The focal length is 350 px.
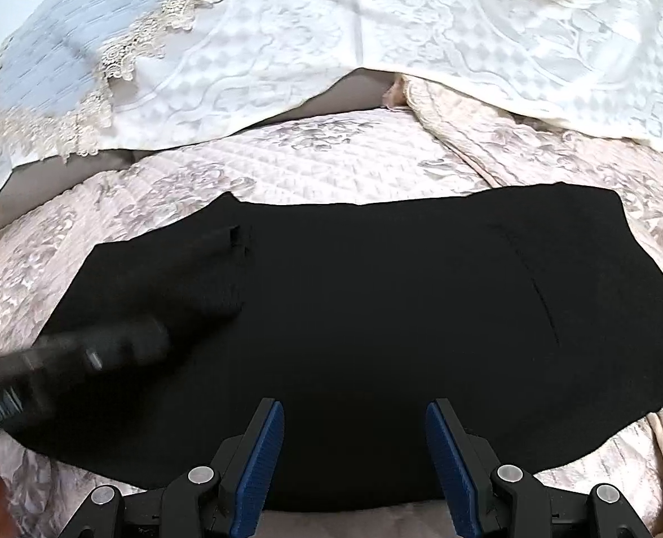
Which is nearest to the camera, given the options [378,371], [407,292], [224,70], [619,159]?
[378,371]

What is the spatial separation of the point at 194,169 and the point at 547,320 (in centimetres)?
44.0

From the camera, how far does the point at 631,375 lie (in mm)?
114

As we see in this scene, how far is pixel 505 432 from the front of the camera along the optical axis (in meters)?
0.12

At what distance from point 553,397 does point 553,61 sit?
2.001ft

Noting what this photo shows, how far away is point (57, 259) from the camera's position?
0.36 meters

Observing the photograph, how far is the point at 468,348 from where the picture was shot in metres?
0.15

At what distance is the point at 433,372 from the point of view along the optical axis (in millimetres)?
143

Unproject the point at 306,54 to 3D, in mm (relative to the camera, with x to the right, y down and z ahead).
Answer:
(-43, -336, 466)

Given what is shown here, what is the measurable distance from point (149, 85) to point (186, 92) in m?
0.08

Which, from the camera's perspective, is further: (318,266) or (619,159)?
(619,159)

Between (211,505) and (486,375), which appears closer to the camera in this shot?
(211,505)

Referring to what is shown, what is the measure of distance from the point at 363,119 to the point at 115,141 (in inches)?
18.77

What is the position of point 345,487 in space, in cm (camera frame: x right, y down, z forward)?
(0.5, 8.6, 11.9)

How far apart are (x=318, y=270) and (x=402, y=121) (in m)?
0.33

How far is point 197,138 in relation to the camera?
0.54 meters

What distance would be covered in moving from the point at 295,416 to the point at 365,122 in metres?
0.42

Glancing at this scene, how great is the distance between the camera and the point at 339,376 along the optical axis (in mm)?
152

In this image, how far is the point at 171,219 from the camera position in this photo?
327mm

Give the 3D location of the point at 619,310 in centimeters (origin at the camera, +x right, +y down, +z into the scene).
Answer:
(15.3, 1.6, 13.7)

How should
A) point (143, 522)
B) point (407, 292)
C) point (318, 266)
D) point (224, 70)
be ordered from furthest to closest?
point (224, 70) → point (318, 266) → point (407, 292) → point (143, 522)

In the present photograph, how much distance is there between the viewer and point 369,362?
0.15 m

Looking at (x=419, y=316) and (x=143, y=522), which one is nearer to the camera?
(x=143, y=522)
